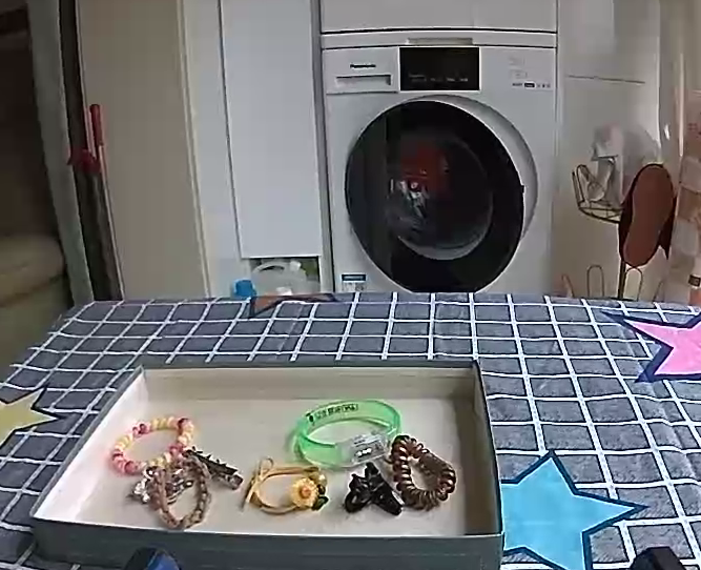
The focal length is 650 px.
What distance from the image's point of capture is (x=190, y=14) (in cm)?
136.5

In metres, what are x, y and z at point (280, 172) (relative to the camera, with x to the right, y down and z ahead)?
(-0.190, -0.304, 1.727)

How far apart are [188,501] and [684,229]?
3.716 ft

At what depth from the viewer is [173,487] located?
41.7cm

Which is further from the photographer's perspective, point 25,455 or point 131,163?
point 131,163

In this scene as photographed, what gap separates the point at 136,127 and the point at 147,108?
0.050 m

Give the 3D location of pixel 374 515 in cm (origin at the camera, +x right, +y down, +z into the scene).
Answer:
(1.4, 14.4, 38.7)

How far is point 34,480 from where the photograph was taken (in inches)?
17.54

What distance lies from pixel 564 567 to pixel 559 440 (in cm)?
13.6

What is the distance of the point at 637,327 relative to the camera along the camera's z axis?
25.01 inches

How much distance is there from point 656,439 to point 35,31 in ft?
5.033

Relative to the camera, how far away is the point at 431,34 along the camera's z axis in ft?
5.012

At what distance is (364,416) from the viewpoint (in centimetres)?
49.3

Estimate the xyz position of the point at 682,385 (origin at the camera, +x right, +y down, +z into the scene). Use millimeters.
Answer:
(295, 82, 518)

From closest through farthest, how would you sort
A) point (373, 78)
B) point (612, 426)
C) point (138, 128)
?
point (612, 426) → point (138, 128) → point (373, 78)

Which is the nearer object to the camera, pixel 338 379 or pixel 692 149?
pixel 338 379

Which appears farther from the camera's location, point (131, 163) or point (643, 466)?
point (131, 163)

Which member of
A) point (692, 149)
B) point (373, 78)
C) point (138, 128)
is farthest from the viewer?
point (373, 78)

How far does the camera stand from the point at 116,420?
487 millimetres

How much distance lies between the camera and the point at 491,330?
2.117ft

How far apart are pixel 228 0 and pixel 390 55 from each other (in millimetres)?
451

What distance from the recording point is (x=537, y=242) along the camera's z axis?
65.70 inches

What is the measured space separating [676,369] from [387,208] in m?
1.157
